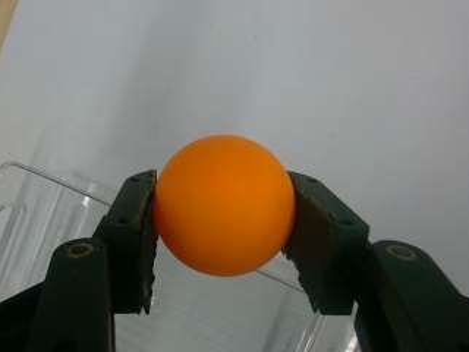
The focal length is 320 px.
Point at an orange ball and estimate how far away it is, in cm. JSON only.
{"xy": [224, 198], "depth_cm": 7.2}
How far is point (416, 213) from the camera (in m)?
0.238
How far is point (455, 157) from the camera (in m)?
0.235
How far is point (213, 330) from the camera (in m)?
0.267
